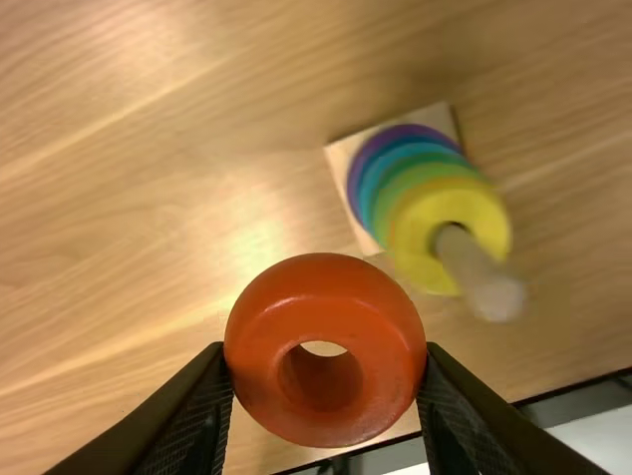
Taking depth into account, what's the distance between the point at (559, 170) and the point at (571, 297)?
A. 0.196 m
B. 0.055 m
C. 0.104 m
C.
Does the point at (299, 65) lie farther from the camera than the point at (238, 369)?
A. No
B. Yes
B.
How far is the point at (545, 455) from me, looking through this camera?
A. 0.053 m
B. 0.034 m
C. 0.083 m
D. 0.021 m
A.
